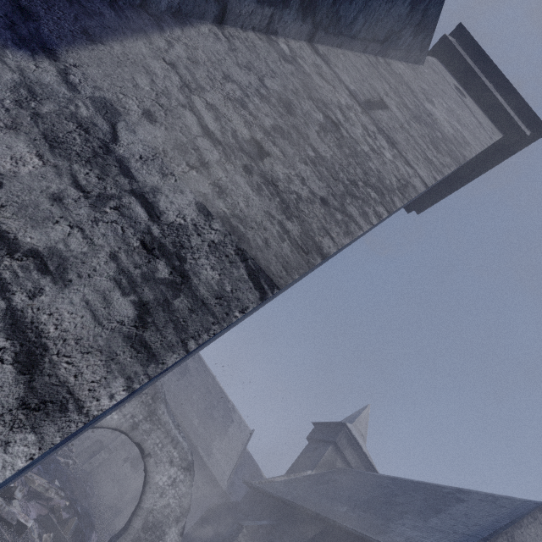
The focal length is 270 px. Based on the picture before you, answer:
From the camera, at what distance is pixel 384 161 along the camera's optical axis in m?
3.15

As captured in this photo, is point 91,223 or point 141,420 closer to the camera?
point 91,223

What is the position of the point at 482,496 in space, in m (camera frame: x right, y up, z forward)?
(9.73, -10.39, 12.48)

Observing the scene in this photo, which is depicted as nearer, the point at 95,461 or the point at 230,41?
the point at 230,41

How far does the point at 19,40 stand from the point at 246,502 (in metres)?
21.6

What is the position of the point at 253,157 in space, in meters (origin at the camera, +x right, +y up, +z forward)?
(-0.13, 0.85, 2.05)

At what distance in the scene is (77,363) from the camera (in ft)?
3.37

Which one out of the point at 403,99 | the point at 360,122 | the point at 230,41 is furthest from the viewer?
the point at 403,99

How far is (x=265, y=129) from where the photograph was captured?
7.48 feet

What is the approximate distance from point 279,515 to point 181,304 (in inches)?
692

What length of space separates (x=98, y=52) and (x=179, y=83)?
0.51 m

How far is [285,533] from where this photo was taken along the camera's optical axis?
12.5 m

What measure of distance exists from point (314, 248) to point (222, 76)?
1.71m

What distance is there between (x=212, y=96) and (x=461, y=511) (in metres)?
16.6

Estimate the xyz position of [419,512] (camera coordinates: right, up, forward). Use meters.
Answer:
(6.27, -10.20, 11.43)

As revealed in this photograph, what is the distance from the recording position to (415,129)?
13.8 feet

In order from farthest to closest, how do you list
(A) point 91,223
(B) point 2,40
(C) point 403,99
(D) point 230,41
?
(C) point 403,99
(D) point 230,41
(B) point 2,40
(A) point 91,223

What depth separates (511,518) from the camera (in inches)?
400

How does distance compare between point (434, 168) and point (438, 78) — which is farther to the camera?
point (438, 78)

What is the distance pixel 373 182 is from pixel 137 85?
2210mm

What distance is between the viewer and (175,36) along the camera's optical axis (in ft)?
7.36

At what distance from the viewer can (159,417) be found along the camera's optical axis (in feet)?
27.4

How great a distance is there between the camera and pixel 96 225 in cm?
128
